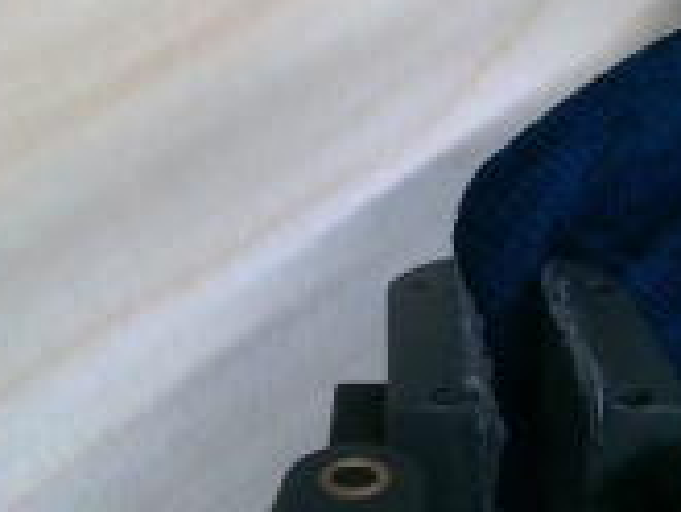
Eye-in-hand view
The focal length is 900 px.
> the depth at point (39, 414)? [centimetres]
12.7cm.
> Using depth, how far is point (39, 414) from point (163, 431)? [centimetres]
1.7cm.
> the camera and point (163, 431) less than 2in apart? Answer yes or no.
No.
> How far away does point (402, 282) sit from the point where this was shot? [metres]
0.104m.
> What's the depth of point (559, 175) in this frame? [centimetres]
9.8cm.
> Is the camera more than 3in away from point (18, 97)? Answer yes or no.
Yes.
